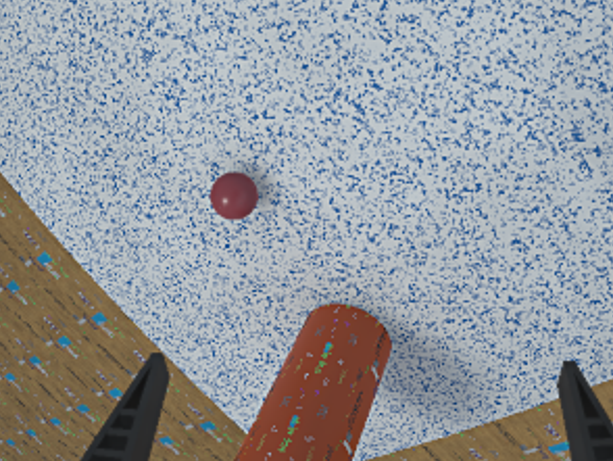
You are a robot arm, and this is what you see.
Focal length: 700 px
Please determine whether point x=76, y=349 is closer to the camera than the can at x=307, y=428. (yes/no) No.
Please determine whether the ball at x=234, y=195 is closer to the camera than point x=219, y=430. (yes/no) Yes.
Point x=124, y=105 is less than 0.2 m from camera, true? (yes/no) No.
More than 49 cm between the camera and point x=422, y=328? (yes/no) No.
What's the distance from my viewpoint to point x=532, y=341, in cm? 36.5 cm.
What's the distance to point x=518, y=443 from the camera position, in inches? 67.0 in.
